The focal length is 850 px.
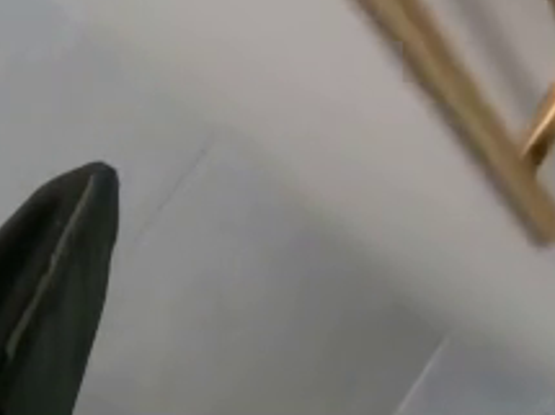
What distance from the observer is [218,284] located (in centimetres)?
68.2

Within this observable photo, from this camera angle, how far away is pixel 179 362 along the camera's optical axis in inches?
27.10

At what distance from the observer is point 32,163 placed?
1.883 ft

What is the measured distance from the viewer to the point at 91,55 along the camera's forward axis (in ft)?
1.873

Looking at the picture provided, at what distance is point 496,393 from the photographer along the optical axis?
0.833 meters

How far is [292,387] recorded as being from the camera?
763 millimetres

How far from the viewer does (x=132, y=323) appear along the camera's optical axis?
2.145 ft

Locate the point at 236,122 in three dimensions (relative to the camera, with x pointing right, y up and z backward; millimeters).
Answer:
(-28, 61, -617)

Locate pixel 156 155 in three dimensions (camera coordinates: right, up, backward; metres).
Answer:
(-0.085, 0.037, -0.618)

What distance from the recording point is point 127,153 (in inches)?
23.99

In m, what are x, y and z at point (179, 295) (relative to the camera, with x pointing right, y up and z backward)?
(-0.074, -0.068, -0.667)

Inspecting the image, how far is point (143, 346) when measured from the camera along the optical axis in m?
0.666
